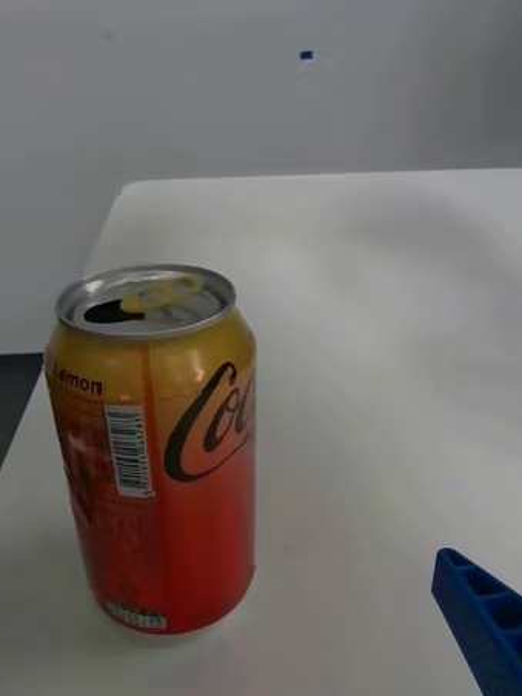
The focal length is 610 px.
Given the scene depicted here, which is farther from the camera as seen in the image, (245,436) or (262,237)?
(262,237)

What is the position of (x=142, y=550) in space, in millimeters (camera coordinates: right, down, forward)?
(-38, 64, 185)

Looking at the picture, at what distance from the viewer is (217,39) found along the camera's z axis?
153.2 centimetres

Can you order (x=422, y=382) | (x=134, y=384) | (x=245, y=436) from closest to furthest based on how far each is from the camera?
(x=134, y=384) → (x=245, y=436) → (x=422, y=382)

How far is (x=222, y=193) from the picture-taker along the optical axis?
0.808m

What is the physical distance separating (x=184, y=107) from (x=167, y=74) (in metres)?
0.086

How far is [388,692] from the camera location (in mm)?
196

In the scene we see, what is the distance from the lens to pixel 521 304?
0.505 m

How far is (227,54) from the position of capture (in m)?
1.553

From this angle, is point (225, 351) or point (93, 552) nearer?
point (225, 351)

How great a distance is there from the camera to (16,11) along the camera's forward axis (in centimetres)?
143.4

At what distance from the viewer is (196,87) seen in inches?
62.22

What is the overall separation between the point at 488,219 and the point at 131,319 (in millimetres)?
621

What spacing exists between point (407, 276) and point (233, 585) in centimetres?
39.9

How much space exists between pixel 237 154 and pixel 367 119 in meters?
0.354

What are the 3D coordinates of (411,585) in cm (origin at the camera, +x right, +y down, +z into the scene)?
(6.0, 9.5, 23.9)

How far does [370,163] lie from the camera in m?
1.738

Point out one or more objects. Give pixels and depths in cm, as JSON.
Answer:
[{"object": "can", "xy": [162, 468], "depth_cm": 16.9}]
